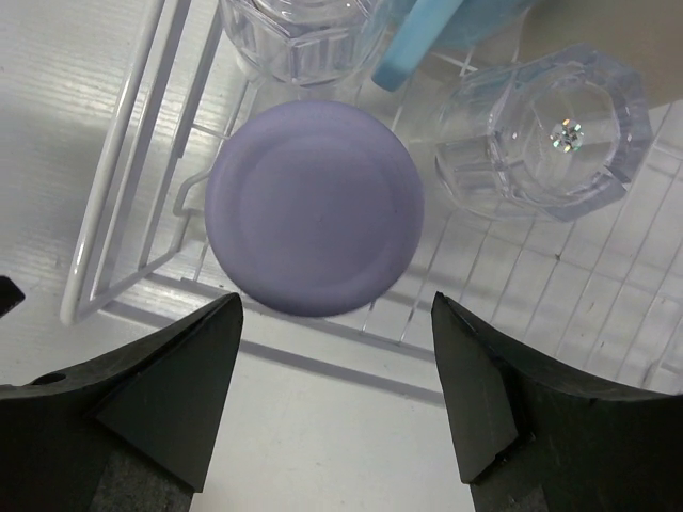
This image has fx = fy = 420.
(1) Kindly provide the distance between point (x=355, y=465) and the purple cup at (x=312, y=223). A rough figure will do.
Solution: Approx. 28 centimeters
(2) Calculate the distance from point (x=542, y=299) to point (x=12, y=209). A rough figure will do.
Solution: Approx. 37 centimeters
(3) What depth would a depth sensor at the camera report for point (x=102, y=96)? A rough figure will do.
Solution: Approx. 26 centimeters
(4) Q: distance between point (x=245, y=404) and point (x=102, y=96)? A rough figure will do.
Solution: Approx. 23 centimeters
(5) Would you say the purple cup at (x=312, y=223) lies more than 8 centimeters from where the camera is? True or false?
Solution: True
